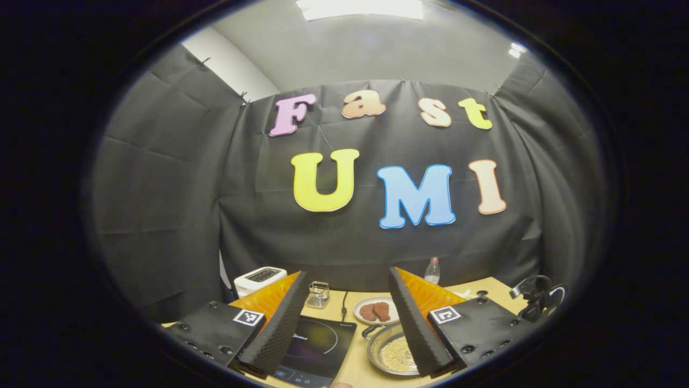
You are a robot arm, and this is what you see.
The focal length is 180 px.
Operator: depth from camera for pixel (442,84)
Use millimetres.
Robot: I'd say 822 millimetres.
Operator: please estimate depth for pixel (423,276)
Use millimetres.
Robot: I'd estimate 663 millimetres.
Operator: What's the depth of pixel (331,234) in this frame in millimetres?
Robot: Roughly 774 millimetres.
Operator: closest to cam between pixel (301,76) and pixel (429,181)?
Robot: Pixel (429,181).
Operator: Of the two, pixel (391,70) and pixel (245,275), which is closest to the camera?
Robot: That's pixel (245,275).
